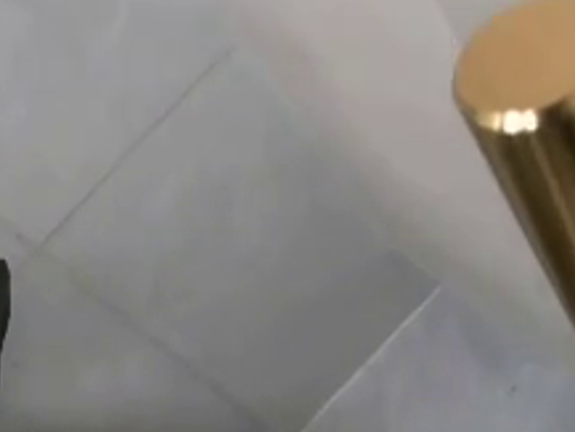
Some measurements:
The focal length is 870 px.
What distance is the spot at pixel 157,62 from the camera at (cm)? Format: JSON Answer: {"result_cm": 62.0}
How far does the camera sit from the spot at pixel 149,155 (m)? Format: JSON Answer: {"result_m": 0.652}
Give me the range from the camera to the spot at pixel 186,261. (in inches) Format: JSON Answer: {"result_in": 28.3}
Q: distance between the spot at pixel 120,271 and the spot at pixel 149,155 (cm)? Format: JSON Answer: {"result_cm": 10.2}
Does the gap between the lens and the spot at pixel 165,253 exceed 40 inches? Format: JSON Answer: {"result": false}
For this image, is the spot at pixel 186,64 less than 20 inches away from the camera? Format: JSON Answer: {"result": false}
